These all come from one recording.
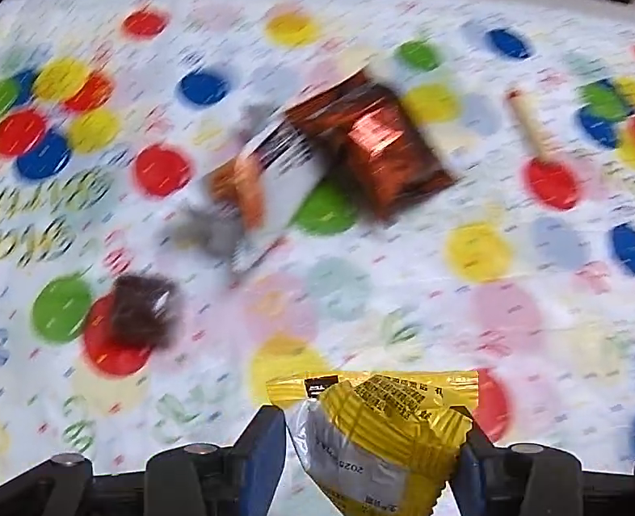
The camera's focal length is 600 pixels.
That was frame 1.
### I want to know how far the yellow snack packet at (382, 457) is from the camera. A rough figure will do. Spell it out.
one hundred thirty-five millimetres

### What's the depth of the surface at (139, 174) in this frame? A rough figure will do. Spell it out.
three hundred seventy-one millimetres

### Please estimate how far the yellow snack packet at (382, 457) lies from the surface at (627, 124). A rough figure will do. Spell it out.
four hundred thirty-eight millimetres

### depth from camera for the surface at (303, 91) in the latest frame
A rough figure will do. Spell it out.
four hundred thirty-eight millimetres

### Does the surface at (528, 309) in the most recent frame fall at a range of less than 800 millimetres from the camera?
yep

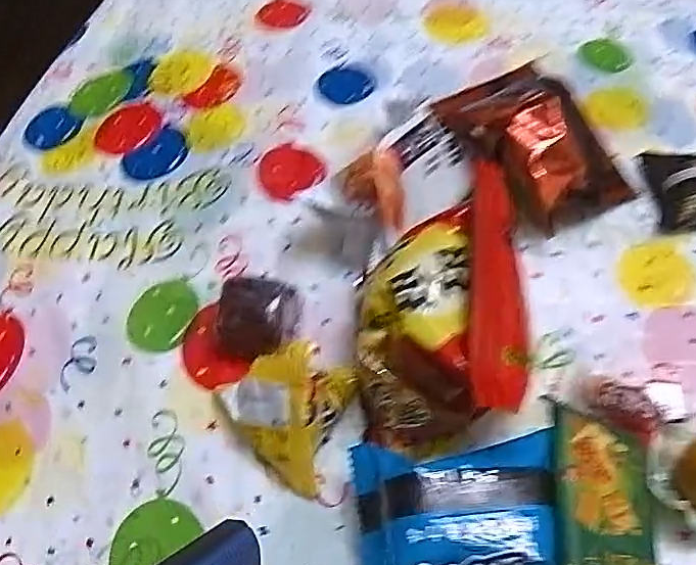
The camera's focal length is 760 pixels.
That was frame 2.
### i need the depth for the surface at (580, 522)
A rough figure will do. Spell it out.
two hundred forty-seven millimetres

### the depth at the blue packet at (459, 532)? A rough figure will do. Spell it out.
two hundred forty-five millimetres

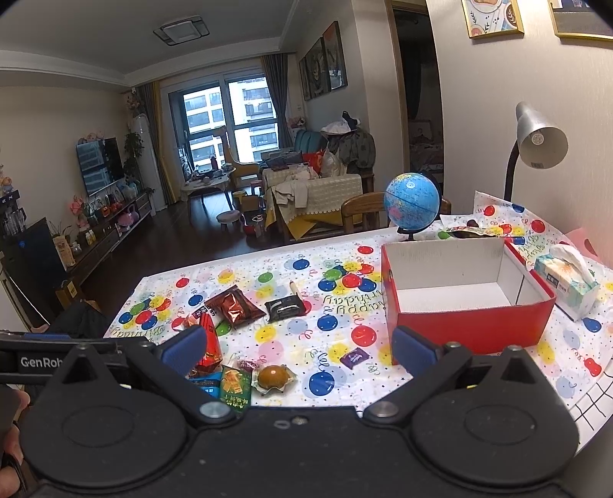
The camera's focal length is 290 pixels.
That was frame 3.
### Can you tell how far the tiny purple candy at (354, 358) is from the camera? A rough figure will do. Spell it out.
four hundred thirty-four millimetres

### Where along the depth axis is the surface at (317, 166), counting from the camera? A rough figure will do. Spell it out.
two thousand four hundred seventy-five millimetres

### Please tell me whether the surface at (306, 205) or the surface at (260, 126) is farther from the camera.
the surface at (260, 126)

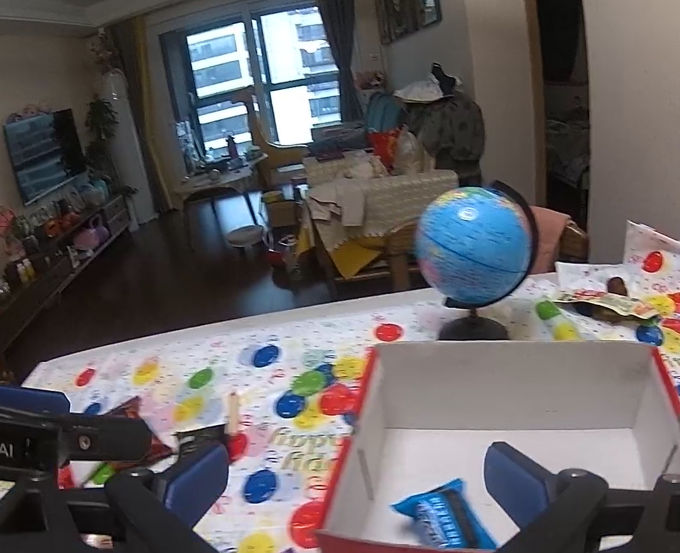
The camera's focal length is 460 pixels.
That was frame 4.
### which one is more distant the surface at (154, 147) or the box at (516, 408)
the surface at (154, 147)

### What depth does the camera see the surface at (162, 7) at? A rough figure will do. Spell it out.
four thousand sixty-four millimetres

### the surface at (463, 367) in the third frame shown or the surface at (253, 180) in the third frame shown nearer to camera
the surface at (463, 367) in the third frame shown

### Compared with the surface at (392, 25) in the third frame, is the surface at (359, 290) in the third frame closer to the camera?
yep

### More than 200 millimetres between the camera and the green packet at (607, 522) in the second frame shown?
yep

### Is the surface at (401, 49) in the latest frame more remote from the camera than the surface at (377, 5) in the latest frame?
nope

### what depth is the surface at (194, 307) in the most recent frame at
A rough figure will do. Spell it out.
two thousand five hundred eighty millimetres

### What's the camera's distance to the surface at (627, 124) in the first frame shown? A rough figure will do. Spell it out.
four hundred fifty-eight millimetres

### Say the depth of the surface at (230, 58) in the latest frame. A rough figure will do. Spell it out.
four thousand five hundred thirty-three millimetres

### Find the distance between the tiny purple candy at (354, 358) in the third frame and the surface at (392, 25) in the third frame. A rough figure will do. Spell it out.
two thousand five hundred twenty-one millimetres

